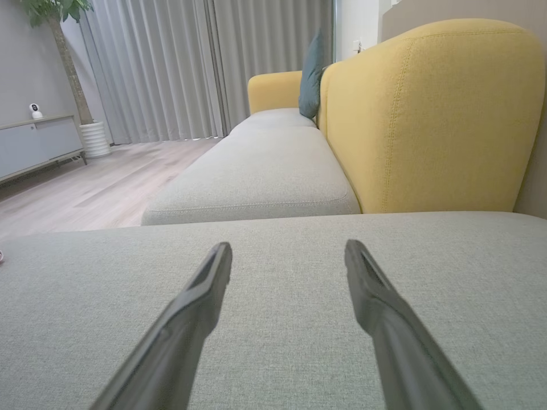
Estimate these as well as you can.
* **depth reading for pixel [166, 78]:** 12.0 feet
* **pixel [149, 45] distance from viewpoint:** 11.6 feet
* **pixel [138, 119] farther than pixel [164, 377] by:** 12.5 feet
* **measured depth of pixel [52, 132]:** 8.5 feet
